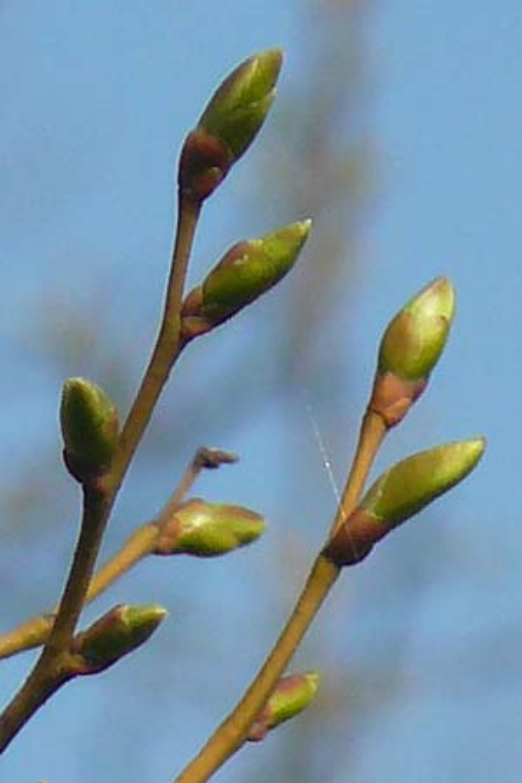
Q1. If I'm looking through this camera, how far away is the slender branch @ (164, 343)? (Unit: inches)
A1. It's 6.4 inches away.

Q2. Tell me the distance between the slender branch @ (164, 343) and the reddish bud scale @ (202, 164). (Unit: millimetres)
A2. I'd say 9 millimetres.

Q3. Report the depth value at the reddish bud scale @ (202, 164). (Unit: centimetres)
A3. Depth: 16.5 centimetres.

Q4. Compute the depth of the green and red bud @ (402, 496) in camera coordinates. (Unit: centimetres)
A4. Looks like 17.1 centimetres.

